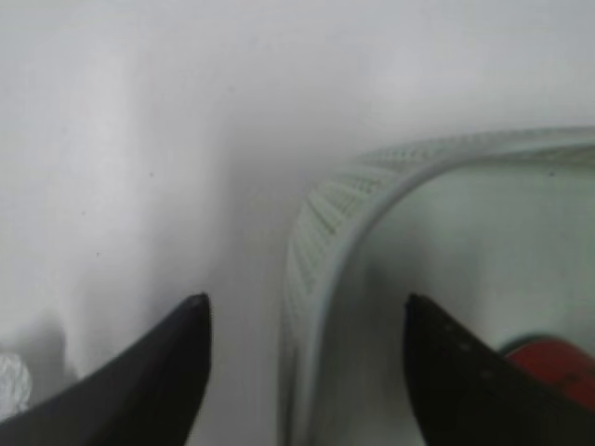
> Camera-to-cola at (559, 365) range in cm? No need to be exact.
About 17 centimetres
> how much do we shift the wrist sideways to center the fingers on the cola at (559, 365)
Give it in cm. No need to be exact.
Right: 9 centimetres
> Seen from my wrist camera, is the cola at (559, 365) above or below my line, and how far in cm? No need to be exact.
Down: 4 centimetres
